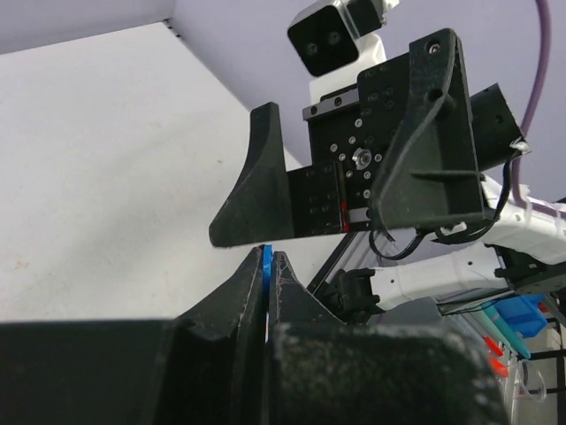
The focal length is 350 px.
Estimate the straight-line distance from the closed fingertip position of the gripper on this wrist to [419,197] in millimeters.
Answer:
75

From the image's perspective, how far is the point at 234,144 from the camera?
80.0 cm

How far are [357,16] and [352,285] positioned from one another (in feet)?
1.535

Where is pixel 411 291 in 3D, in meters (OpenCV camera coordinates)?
(0.213, 0.123, 0.566)

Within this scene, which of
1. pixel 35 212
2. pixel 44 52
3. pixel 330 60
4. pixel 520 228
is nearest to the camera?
pixel 330 60

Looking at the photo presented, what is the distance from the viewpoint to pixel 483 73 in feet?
1.997

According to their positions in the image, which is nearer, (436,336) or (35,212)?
(436,336)

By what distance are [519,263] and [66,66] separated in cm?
85.2

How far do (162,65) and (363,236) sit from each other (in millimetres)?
631

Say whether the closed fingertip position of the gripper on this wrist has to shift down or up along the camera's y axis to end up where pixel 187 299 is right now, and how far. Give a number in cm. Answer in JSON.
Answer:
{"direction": "down", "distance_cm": 12.2}

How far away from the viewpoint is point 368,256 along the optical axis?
0.845 meters

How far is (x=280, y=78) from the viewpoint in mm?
841

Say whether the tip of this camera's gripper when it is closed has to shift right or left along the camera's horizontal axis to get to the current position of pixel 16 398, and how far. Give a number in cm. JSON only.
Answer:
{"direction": "left", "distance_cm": 1.8}

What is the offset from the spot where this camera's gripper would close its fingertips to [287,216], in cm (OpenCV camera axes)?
(1.0, -1.7, 9.9)

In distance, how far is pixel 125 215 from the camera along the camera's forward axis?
1.956ft

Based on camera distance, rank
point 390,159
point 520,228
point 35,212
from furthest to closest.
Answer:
point 35,212
point 520,228
point 390,159

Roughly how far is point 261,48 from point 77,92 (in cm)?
41.6

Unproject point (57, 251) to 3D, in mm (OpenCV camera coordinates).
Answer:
(-338, 52, 519)

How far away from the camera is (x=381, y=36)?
666 mm

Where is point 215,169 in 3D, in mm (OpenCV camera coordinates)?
(-140, -100, 740)

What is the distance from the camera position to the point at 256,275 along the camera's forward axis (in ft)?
0.357

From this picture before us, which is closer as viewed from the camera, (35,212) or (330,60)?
(330,60)

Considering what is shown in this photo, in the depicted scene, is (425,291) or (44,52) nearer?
(425,291)

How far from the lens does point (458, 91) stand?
7.17 inches

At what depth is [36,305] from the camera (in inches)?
18.70

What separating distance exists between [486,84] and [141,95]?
0.675m

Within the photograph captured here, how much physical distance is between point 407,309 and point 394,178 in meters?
0.769
